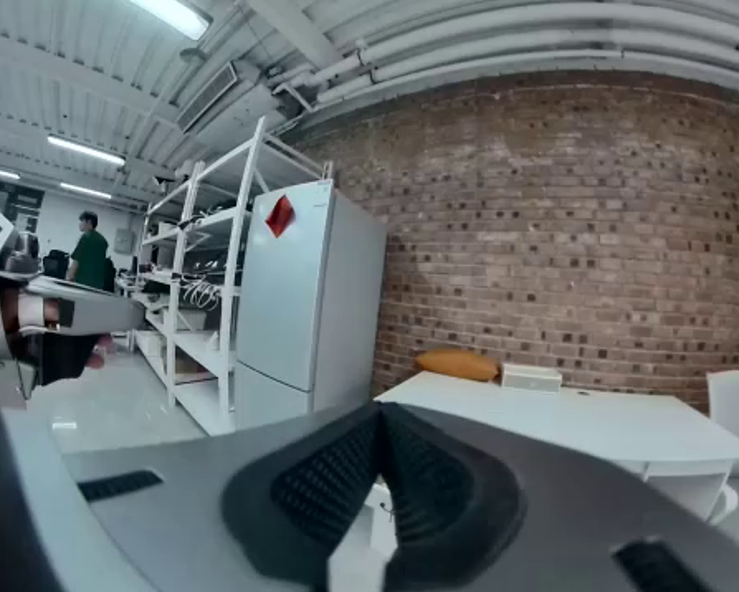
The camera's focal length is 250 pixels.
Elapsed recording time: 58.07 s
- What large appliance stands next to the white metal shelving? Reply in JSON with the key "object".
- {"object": "refrigerator"}
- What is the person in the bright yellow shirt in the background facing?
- The shirt is green, not yellow.
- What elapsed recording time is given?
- The elapsed recording time is 58.07 s.
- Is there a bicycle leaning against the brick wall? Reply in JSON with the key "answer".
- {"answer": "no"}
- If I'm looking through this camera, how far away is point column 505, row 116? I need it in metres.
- 1.15 m
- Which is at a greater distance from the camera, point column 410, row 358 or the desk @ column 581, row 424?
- point column 410, row 358
